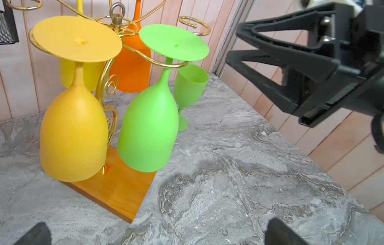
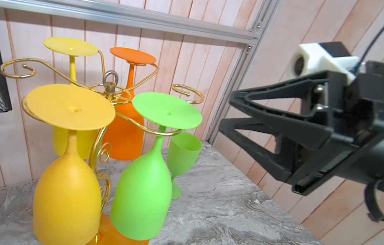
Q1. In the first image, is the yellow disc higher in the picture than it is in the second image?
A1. yes

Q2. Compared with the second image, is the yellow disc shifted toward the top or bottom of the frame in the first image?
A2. top

